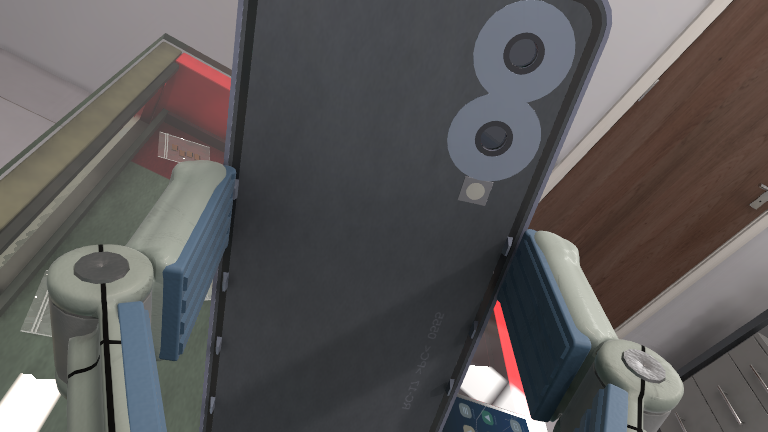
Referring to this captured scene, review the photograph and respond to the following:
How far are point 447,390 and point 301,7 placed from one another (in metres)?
0.113

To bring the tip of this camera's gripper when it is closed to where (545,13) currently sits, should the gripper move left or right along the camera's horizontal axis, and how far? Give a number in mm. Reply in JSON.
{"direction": "right", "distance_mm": 35}

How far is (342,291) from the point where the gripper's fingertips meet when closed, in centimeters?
2.2

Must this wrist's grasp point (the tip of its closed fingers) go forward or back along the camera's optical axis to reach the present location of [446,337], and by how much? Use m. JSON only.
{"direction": "forward", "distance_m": 0.024}

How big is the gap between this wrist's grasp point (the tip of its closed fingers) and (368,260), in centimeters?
1.2

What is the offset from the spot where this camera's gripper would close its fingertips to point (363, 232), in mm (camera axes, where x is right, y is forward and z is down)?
(-3, 7, -5)

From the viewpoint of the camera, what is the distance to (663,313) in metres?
2.444

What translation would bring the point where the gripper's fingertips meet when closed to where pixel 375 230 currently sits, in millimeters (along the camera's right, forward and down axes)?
(0, 7, -6)

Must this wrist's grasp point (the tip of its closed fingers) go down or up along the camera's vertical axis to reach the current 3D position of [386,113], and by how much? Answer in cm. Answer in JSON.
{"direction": "up", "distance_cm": 3.2}

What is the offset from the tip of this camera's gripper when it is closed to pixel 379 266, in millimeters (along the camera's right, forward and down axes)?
(1, 12, 4)

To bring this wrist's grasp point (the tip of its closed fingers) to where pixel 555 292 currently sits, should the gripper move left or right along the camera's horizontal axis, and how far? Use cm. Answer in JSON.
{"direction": "right", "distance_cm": 3.8}

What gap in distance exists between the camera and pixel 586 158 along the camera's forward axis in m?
1.991

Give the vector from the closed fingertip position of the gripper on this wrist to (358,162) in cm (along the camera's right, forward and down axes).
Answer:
(-0.4, -0.2, -2.2)

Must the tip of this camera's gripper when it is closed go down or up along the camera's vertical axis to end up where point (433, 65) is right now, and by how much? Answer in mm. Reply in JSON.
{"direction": "up", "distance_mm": 42}

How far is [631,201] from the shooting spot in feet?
6.882

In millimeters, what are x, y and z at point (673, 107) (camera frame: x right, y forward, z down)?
(1020, 1869, -382)

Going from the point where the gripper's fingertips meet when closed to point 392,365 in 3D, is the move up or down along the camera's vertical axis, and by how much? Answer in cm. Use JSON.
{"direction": "down", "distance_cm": 3.4}

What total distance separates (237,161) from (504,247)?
0.069 metres

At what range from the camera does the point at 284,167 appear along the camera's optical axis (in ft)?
0.412

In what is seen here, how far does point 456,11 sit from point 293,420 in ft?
0.426
